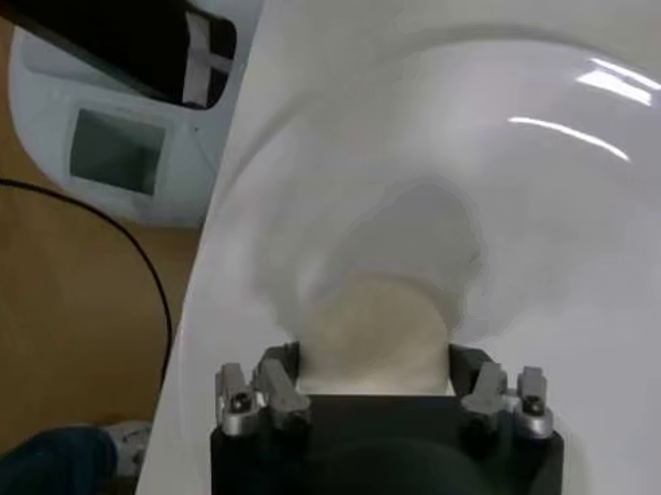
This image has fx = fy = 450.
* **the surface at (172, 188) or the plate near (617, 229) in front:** the plate near (617, 229)
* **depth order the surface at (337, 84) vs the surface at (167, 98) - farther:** the surface at (167, 98)
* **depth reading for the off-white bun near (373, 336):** 0.22 m
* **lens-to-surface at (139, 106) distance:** 0.81 m
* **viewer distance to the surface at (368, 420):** 0.15 m
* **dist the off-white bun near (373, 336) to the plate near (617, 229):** 0.14 m
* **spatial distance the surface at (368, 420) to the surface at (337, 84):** 0.18 m
